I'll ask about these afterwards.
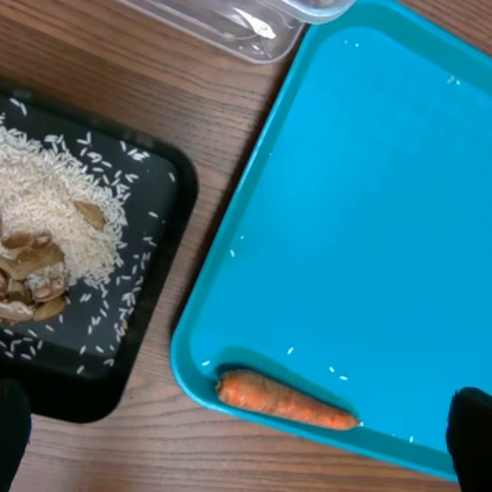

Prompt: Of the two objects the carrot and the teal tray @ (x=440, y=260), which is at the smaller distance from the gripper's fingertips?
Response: carrot

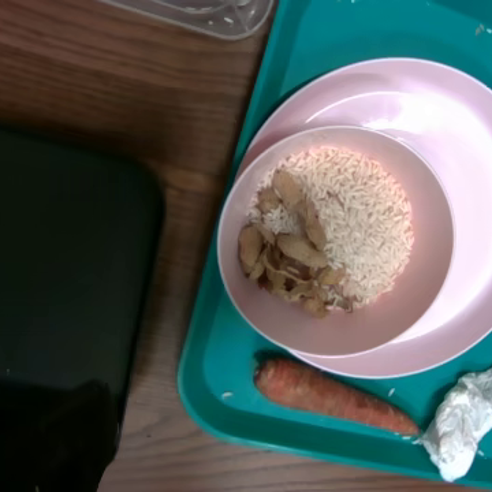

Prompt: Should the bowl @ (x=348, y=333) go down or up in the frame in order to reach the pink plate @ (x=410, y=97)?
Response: up

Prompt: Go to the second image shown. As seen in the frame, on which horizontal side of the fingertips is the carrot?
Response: left

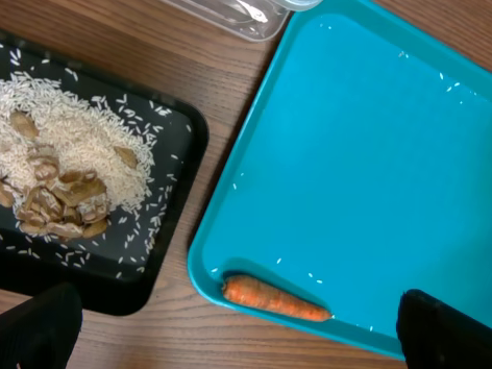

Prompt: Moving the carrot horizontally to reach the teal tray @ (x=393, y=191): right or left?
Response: right

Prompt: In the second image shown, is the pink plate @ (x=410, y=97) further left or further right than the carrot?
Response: right

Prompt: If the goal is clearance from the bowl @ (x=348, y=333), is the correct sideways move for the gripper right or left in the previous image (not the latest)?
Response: left

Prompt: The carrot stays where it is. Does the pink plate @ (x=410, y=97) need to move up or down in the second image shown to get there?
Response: down

